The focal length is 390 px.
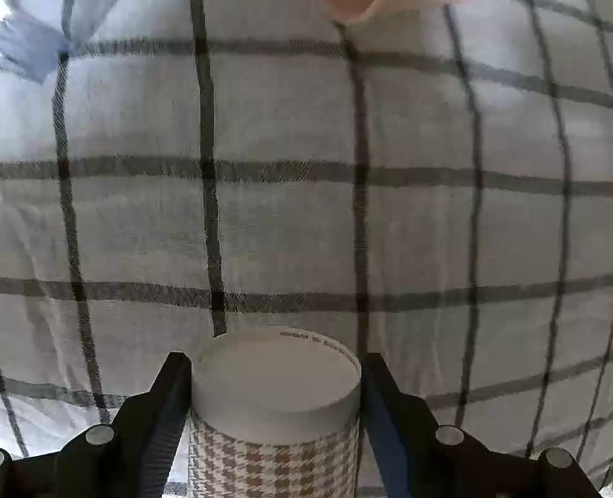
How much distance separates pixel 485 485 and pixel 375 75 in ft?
0.488

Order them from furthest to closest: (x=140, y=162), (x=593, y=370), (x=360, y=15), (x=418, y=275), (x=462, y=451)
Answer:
(x=593, y=370) > (x=418, y=275) > (x=140, y=162) > (x=360, y=15) > (x=462, y=451)

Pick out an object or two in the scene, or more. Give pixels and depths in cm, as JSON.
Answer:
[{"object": "paper cup", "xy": [271, 475], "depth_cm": 9.3}]

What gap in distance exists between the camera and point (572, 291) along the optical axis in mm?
179

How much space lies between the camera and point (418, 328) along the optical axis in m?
0.168

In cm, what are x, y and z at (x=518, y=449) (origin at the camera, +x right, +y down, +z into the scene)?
(13.5, 12.1, 19.0)

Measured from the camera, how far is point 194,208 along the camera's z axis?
14.8cm

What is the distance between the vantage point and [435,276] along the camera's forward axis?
0.165 meters

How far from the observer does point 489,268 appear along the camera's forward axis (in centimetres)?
16.9

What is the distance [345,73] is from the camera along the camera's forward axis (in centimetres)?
14.8

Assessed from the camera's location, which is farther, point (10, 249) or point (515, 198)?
point (515, 198)

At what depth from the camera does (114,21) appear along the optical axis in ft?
0.429

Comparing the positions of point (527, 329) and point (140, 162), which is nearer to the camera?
point (140, 162)

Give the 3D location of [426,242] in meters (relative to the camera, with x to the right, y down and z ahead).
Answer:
(0.052, -0.003, 0.163)

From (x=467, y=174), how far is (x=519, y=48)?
0.258 ft

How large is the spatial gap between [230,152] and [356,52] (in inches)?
2.67

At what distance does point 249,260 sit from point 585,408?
0.791ft

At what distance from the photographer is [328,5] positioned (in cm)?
13.8
